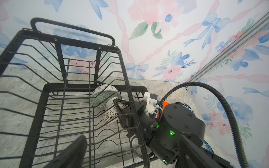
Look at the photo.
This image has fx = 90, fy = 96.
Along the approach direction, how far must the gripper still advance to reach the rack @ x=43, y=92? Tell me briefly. Roughly 207 mm.
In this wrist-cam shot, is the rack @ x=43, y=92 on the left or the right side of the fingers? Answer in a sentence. That's left.
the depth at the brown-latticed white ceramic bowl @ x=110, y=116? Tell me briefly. Looks like 283 mm.
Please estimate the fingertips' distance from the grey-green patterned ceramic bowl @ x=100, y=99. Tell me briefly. 327 mm away.
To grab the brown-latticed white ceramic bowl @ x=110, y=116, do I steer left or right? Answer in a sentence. I'd say left.
